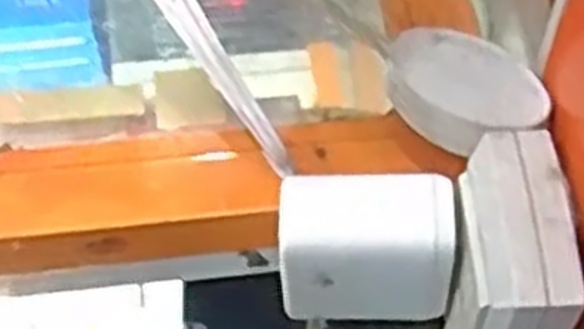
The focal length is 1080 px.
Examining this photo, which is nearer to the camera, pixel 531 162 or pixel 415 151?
pixel 531 162

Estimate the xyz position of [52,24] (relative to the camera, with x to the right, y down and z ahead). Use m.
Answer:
(-0.145, -0.084, 0.678)

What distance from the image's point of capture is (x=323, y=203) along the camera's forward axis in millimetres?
342

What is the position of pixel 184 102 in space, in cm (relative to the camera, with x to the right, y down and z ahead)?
(-3.9, -2.2, 40.2)

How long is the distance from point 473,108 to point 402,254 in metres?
0.053

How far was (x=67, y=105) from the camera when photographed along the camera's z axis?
1.312 feet

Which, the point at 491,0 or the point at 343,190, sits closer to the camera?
the point at 343,190

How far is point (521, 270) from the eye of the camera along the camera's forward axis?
0.308 meters

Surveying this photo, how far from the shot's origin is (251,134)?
38.6 cm

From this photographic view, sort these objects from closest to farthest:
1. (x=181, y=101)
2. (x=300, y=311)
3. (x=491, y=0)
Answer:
1. (x=300, y=311)
2. (x=181, y=101)
3. (x=491, y=0)

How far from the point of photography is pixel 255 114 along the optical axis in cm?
38.4

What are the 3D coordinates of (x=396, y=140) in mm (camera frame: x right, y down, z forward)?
(37, -9, 386)

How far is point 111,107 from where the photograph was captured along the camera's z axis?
1.301ft

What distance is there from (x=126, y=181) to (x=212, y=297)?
24.6cm

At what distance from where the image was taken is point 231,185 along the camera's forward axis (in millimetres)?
377

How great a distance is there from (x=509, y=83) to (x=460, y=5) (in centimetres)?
9.1

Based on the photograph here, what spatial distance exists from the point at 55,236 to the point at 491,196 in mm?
146

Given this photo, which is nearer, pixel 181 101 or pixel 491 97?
pixel 491 97

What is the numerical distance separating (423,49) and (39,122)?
5.56 inches

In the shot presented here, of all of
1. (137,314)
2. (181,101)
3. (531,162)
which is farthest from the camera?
(137,314)

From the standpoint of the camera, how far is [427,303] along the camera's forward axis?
14.16 inches

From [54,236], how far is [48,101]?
58 millimetres

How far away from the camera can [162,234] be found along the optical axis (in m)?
0.374
